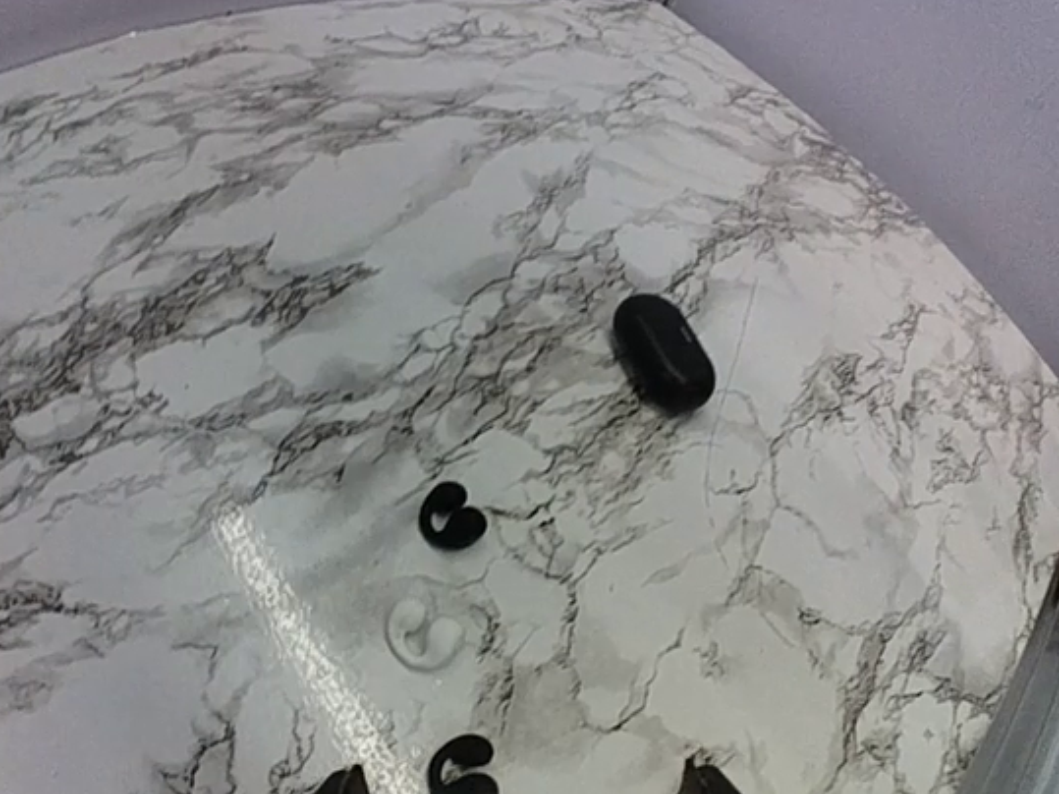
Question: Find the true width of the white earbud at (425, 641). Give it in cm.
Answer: Approximately 2.7 cm

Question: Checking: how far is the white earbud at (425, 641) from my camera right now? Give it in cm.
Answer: Approximately 22.8 cm

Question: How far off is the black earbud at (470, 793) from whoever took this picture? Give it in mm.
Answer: Approximately 199 mm

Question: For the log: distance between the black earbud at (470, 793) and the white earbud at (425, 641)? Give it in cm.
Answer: Approximately 5.6 cm

